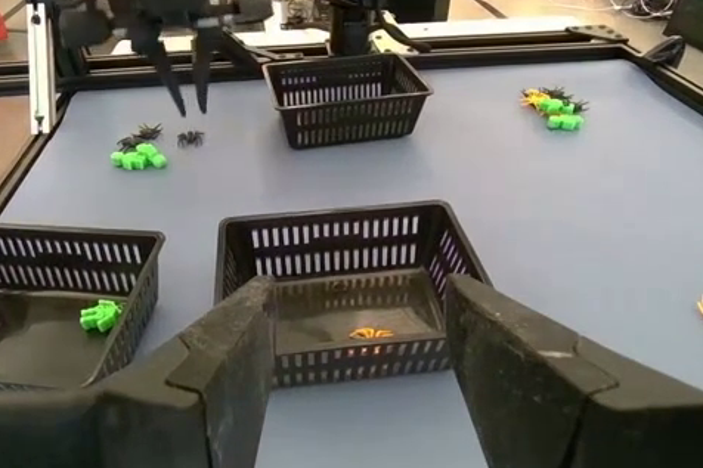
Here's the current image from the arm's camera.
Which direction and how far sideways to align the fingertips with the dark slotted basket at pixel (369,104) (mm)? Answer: right by 41 mm
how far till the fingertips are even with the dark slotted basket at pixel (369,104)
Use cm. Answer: around 37.1 cm
